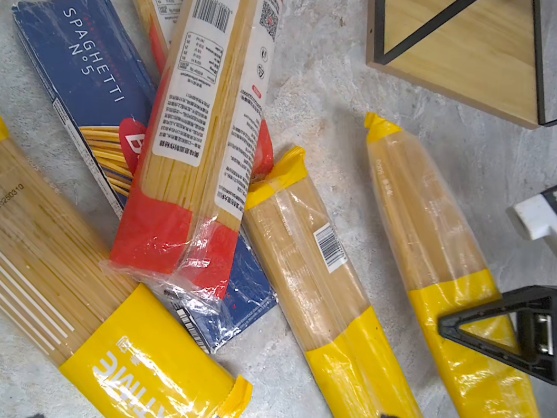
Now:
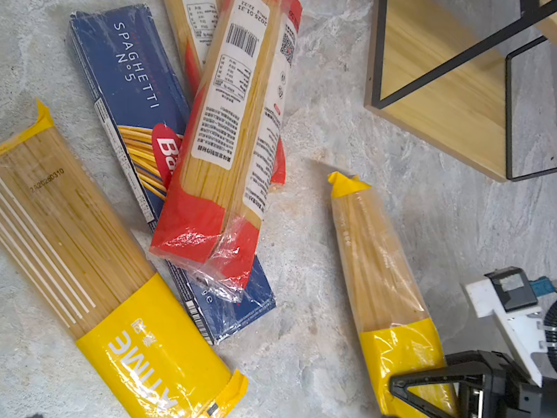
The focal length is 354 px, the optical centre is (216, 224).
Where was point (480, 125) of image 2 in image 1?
[504, 67]
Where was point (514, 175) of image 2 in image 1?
[547, 119]
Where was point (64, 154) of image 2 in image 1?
[22, 167]
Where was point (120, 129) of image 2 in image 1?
[82, 130]
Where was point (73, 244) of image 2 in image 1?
[43, 265]
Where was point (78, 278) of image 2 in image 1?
[52, 302]
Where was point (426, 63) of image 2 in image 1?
[437, 3]
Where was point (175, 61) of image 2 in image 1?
[141, 43]
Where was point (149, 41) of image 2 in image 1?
[107, 25]
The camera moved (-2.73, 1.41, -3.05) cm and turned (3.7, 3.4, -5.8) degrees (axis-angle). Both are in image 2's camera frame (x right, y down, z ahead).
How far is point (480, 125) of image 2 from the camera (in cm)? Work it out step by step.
Same point in image 1: (504, 67)
Lens distortion: small, but non-square pixels can throw off triangulation
Estimated depth: about 53.2 cm
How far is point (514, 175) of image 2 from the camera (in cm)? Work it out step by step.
Same point in image 1: (547, 119)
Lens distortion: small, but non-square pixels can throw off triangulation
Estimated depth: about 56.2 cm
